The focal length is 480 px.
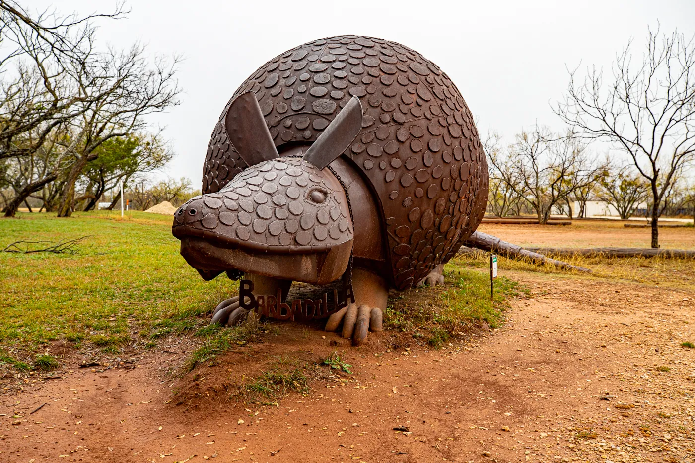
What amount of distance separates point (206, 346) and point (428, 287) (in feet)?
8.86

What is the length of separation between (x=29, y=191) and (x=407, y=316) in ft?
42.2

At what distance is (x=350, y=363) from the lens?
3.04 m

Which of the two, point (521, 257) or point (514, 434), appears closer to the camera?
point (514, 434)

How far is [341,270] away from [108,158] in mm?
24056

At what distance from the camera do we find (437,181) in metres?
3.29

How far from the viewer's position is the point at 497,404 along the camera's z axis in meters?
2.65

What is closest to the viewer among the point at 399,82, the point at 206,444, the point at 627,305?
the point at 206,444

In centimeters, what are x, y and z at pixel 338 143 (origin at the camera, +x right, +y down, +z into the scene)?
(-5, -50, 271)

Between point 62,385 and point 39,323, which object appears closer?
point 62,385

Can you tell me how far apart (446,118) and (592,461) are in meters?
2.26

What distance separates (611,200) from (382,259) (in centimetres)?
3421

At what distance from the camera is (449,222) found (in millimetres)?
3488

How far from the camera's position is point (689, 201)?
2758 centimetres

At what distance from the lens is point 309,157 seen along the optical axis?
2.74 metres

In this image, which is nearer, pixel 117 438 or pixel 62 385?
pixel 117 438

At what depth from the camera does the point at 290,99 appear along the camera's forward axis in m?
3.23

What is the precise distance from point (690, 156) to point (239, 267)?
19.5m

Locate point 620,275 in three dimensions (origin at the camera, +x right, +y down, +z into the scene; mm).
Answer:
(4004, 640, 7008)

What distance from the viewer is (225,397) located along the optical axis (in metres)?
2.51

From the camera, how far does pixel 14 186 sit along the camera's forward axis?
22609 millimetres

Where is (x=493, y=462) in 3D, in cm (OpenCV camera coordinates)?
(63, 100, 207)

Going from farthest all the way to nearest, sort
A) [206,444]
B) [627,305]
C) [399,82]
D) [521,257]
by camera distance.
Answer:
[521,257] → [627,305] → [399,82] → [206,444]
